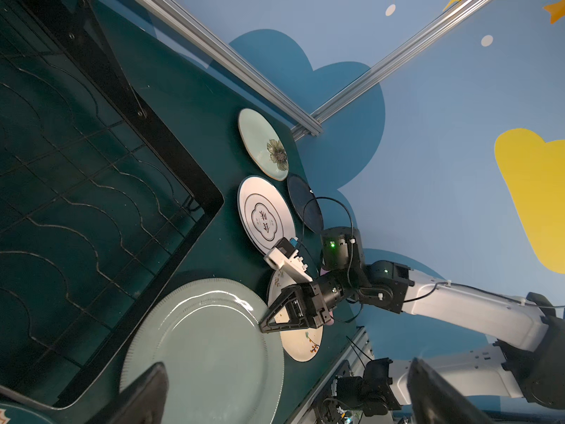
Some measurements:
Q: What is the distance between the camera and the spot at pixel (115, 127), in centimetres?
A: 34.7cm
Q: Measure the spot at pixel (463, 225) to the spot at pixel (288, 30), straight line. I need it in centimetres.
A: 67.9cm
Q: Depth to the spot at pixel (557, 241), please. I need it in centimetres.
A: 57.0cm
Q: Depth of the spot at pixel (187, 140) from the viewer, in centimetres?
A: 45.6cm
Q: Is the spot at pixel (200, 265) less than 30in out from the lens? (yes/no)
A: Yes
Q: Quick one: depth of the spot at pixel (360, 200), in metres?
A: 0.846m
